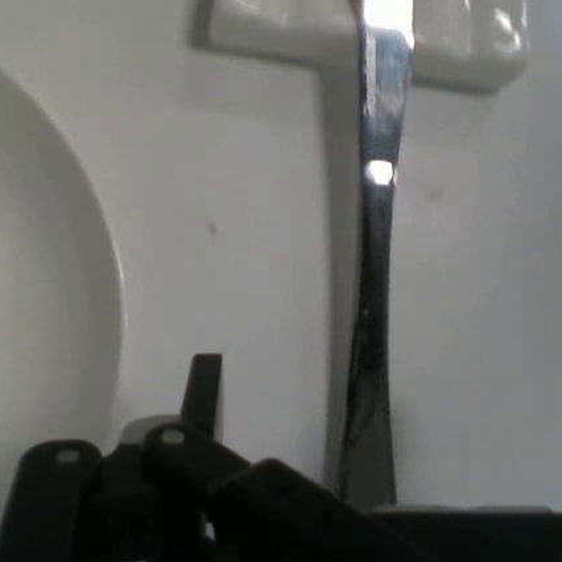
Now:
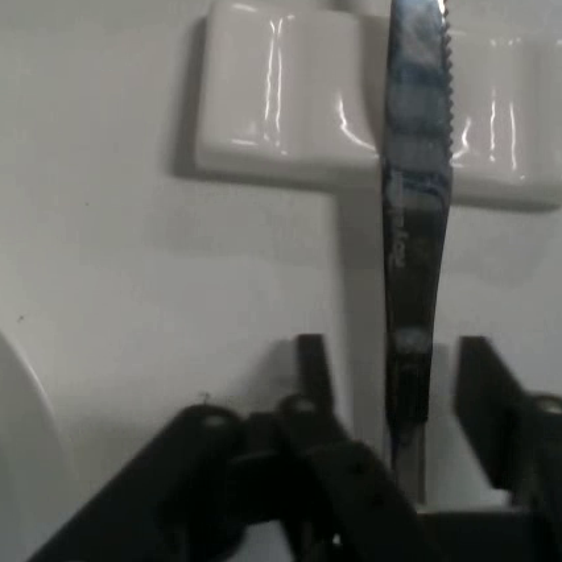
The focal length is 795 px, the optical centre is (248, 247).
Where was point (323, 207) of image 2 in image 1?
[309, 83]
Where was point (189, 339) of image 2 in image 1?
[199, 175]
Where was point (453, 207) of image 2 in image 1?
[414, 85]
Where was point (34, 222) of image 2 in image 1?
[76, 72]
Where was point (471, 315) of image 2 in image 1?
[426, 172]
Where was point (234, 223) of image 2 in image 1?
[238, 86]
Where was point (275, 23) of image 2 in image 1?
out of view
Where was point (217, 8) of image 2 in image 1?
out of view
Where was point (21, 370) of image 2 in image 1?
[70, 171]
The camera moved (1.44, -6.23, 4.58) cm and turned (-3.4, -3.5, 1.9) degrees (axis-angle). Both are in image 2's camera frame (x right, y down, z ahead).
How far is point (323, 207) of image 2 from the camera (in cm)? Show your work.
Same point in image 1: (309, 83)
Lens distortion: small
Corrected for the turn = (309, 83) rotated by (3.4, 3.5, -1.9) degrees = (353, 29)
Shift in y = 29 - 207 = -178 px
Pixels from centre = 29 - 247 = -218 px
Depth = (focal length × move down - pixels from centre × move ahead) / shift = (795 × (-6.23) - (-218) × 4.58) / (-178) = (-4952.85 - (-998.44)) / (-178) = -3954.41 / (-178) = 22.2 cm
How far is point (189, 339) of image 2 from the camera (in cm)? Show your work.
Same point in image 1: (199, 175)
Lens distortion: small
Corrected for the turn = (199, 175) rotated by (3.4, 3.5, -1.9) degrees = (244, 128)
Shift in y = 128 - 339 = -211 px
Pixels from centre = 128 - 247 = -119 px
Depth = (focal length × move down - pixels from centre × move ahead) / shift = (795 × (-6.23) - (-119) × 4.58) / (-211) = (-4952.85 - (-545.02)) / (-211) = -4407.83 / (-211) = 20.9 cm
